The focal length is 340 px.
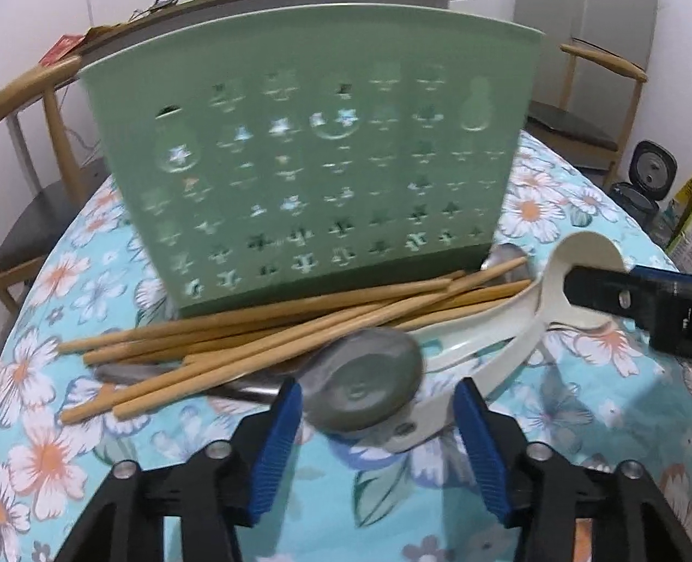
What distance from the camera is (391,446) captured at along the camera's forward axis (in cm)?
11.7

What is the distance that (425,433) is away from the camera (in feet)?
0.386

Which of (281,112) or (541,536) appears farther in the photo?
(281,112)

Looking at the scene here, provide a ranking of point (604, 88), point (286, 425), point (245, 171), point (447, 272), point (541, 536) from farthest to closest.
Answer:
point (604, 88) > point (447, 272) > point (245, 171) > point (286, 425) > point (541, 536)

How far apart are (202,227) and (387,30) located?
0.346 ft

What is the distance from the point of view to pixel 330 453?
0.393ft

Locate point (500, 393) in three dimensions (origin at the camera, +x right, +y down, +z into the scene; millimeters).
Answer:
(67, 48, 129)

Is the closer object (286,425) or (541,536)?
(541,536)

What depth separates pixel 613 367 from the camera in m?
0.130

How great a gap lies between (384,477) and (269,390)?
2.46 inches

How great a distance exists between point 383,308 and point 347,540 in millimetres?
106

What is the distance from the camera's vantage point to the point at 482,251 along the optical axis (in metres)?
0.179

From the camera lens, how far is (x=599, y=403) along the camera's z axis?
11.6 centimetres

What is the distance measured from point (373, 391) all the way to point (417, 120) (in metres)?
0.108

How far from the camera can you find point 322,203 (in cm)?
13.8

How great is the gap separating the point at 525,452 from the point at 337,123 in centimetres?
12.3

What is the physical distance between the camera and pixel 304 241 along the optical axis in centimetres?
14.9

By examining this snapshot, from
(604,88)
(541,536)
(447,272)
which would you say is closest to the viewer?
(541,536)

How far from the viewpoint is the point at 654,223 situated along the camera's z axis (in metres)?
1.051

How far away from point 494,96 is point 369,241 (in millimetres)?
89

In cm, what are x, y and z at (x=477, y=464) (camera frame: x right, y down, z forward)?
(3.8, 5.3, 8.2)

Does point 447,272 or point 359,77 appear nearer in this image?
point 359,77

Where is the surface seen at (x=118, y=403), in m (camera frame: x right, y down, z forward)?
(-0.115, 0.057, 0.131)
